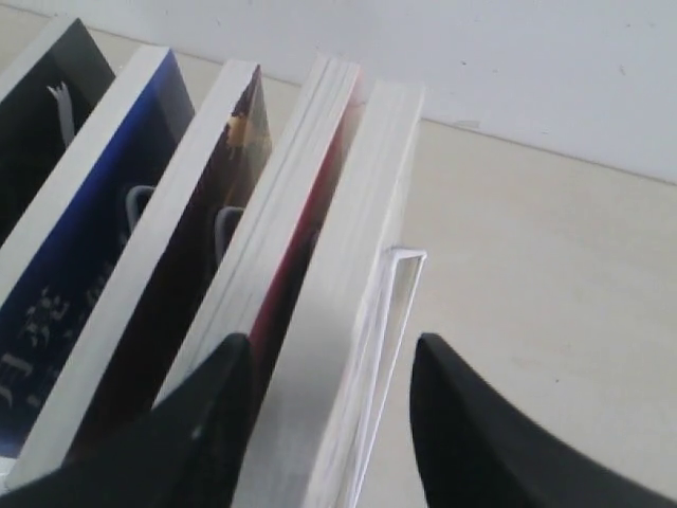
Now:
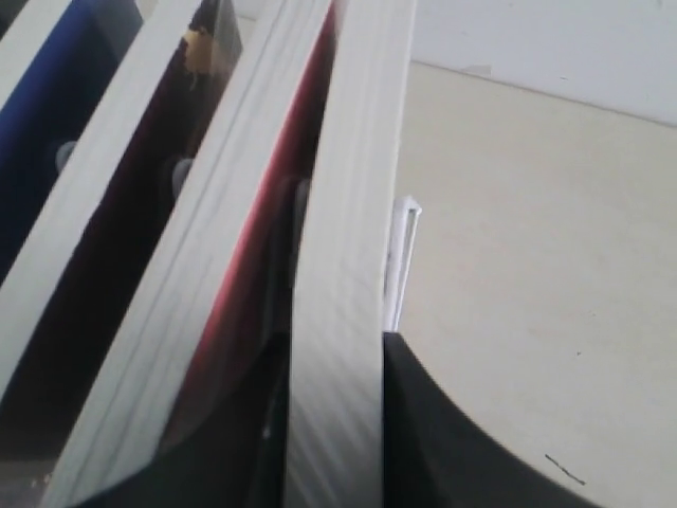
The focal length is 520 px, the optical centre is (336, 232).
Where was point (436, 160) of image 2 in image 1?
[430, 204]
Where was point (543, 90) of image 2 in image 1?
[526, 143]
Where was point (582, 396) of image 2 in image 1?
[560, 420]
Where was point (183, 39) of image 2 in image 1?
[227, 124]
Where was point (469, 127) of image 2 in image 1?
[460, 175]
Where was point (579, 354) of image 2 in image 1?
[557, 381]
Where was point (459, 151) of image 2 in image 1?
[451, 197]
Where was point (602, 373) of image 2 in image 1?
[578, 399]
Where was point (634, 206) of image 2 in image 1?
[607, 249]
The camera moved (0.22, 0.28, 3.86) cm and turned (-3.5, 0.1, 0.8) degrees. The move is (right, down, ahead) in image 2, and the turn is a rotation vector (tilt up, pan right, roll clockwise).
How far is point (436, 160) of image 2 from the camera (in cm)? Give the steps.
Match in image 1: (430, 204)
Lens distortion: small
With the camera's turn undone = (430, 204) rotated by (3.5, -0.1, -0.8) degrees = (429, 171)
Parallax in y = 171 - 160 = 11 px
Pixels from centre = 171 - 232 = -61 px
Depth = (focal length * move down - pixels from centre * move ahead) / parallax = (520 * 0.28 - (-61) * 3.86) / 11 = (145.6 - (-235.46)) / 11 = 381.06 / 11 = 34.6 cm
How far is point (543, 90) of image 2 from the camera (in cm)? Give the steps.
Match in image 1: (526, 143)
Lens distortion: small
With the camera's turn undone = (526, 143) rotated by (3.5, -0.1, -0.8) degrees = (526, 107)
Parallax in x = 526 - 543 = -17 px
Pixels from centre = 526 - 336 = 190 px
Depth = (focal length * move right - pixels from centre * move ahead) / parallax = (520 * 0.22 - 190 * 3.86) / (-17) = (114.4 - 733.4) / (-17) = -619 / (-17) = 36.4 cm
